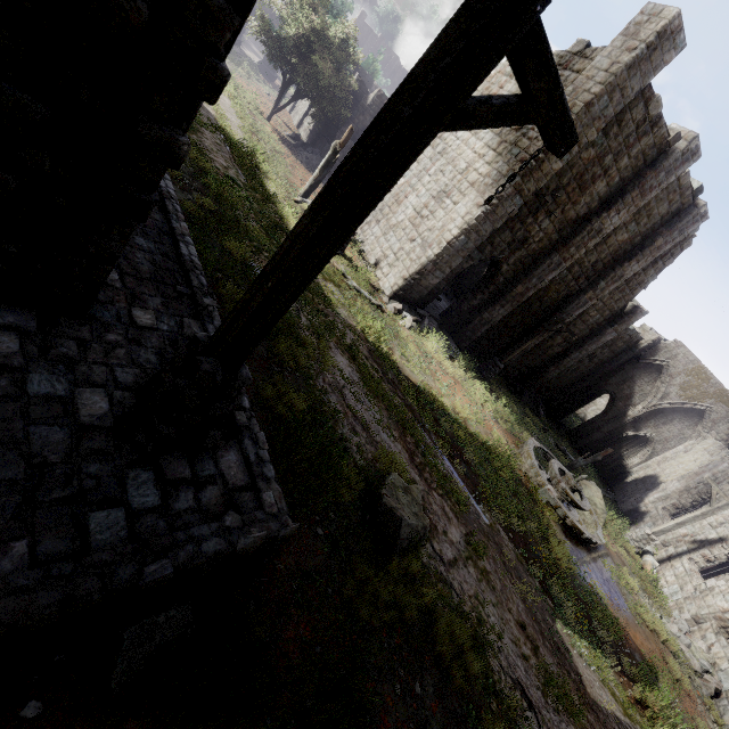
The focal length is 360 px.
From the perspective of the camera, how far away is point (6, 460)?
9.77 feet

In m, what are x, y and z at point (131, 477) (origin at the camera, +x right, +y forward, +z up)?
(-2.25, 3.52, -1.09)

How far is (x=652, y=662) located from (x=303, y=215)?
14423 millimetres

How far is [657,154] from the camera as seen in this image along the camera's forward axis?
47.4 ft

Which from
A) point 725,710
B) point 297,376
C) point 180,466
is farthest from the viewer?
point 725,710

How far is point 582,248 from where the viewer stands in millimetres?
16734

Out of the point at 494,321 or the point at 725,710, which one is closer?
the point at 725,710

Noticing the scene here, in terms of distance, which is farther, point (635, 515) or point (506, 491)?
point (635, 515)

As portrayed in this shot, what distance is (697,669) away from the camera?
11867mm

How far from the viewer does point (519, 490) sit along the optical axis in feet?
38.7

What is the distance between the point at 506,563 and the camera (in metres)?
8.35

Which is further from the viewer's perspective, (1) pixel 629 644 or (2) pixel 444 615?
(1) pixel 629 644

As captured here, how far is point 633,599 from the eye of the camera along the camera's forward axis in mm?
12500

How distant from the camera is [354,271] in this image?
14.7 meters

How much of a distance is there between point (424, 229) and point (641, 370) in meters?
21.0

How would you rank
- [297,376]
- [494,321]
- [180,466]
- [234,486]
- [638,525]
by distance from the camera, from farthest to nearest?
[638,525] > [494,321] > [297,376] > [234,486] > [180,466]

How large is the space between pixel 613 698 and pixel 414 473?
20.3ft

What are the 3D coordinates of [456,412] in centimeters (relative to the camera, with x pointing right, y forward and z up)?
(314, 1249, -166)

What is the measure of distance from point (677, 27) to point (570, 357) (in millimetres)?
16689

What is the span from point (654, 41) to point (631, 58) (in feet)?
2.22

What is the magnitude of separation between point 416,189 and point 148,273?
1520cm

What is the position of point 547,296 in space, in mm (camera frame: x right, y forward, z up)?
(9608, 19156, 3562)

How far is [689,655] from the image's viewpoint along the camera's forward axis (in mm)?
12039
